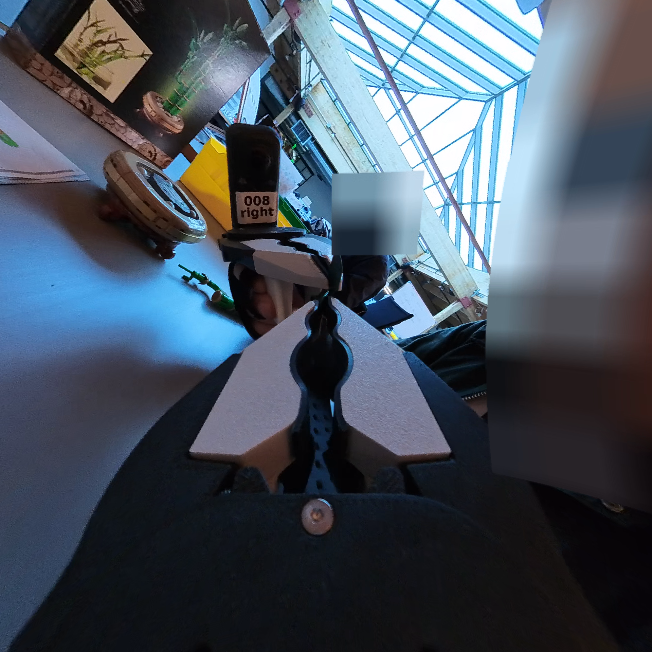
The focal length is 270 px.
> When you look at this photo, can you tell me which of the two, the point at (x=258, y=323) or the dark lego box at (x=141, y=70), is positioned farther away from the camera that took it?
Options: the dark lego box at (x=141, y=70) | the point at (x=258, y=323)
the dark lego box at (x=141, y=70)
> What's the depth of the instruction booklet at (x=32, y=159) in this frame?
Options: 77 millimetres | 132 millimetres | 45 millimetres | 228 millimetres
228 millimetres
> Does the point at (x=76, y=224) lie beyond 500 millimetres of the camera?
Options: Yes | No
No
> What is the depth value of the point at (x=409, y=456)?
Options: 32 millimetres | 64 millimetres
64 millimetres
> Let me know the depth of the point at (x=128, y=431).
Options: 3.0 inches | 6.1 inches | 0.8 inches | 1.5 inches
6.1 inches
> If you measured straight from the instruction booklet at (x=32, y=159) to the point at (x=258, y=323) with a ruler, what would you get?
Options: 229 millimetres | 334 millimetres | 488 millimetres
229 millimetres
